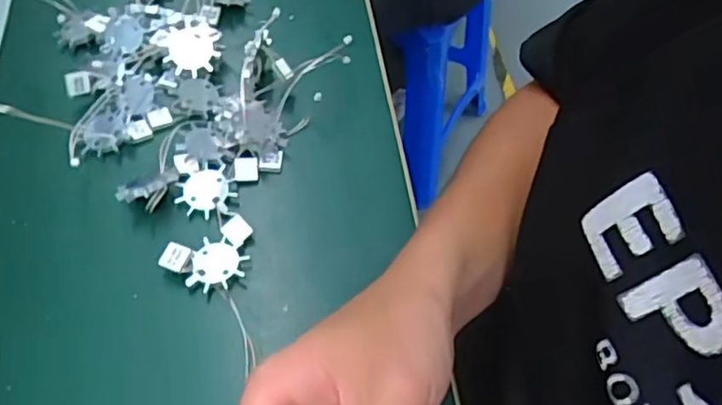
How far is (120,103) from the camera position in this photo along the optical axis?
1.501 ft

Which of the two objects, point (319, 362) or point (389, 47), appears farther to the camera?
point (389, 47)

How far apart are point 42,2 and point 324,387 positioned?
416mm

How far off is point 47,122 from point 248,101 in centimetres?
13.4

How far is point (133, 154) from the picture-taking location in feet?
1.457

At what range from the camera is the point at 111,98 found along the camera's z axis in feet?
1.512

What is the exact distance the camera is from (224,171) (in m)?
0.431

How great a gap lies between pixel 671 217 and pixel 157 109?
0.354 metres

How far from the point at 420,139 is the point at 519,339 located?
0.841 meters

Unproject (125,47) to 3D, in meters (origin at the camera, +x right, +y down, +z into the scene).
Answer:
(-0.178, -0.118, 0.478)

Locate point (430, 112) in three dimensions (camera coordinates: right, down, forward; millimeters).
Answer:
(123, -159, 1114)

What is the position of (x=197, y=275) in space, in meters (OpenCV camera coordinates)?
(-0.099, 0.044, 0.384)

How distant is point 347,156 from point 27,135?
227mm

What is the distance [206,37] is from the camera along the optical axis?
1.534ft

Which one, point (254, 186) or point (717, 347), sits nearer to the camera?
point (717, 347)

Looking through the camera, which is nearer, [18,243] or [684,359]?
[684,359]

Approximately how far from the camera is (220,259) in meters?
0.394

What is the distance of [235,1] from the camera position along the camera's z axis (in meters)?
0.521

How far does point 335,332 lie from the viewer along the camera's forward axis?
0.257 metres

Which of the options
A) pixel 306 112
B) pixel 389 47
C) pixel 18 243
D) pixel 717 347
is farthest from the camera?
pixel 389 47

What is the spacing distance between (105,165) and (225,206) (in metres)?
0.092

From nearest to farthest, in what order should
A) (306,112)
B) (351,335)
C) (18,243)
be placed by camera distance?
(351,335)
(18,243)
(306,112)

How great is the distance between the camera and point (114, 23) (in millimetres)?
479
